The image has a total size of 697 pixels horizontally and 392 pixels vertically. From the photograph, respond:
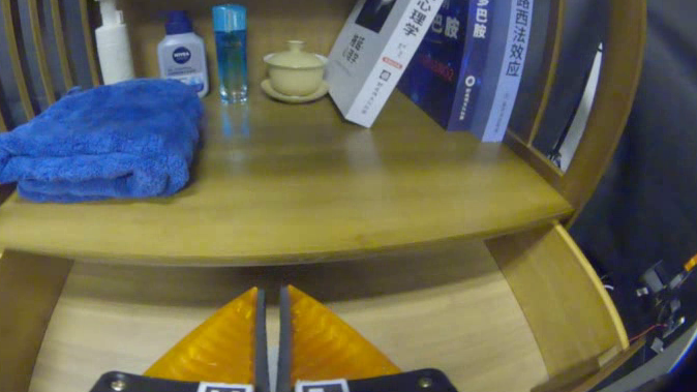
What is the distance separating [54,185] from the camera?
18.3 centimetres

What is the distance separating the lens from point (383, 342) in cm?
28.0

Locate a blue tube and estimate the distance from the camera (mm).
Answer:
[229, 38], 329 mm

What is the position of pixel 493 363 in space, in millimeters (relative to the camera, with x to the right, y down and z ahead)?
(150, 184, 266)

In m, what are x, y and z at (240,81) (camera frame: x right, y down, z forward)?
(-0.128, -0.161, 0.376)

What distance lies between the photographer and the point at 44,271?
8.50 inches

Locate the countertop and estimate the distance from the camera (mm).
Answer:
[307, 192], 258 mm

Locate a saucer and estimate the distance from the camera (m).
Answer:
(295, 99), 0.386 m

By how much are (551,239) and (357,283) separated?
0.203m

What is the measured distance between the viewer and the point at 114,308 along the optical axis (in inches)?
9.74

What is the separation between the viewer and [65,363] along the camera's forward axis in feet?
0.603

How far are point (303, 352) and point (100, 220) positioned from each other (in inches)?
7.65

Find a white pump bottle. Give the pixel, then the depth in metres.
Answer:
(114,38), 0.296 metres

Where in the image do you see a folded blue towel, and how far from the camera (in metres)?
(100, 140), 0.186 metres

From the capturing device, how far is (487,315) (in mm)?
312

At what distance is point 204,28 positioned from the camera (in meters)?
0.378

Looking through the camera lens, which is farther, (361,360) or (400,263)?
(400,263)

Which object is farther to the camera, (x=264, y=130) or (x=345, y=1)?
(x=345, y=1)

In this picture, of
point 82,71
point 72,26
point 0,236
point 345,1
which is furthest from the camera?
point 345,1

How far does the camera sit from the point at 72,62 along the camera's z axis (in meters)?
0.285

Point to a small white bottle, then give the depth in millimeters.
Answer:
(182, 56), 344 millimeters

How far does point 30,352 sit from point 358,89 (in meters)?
0.446

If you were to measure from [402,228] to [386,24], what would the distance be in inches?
9.52
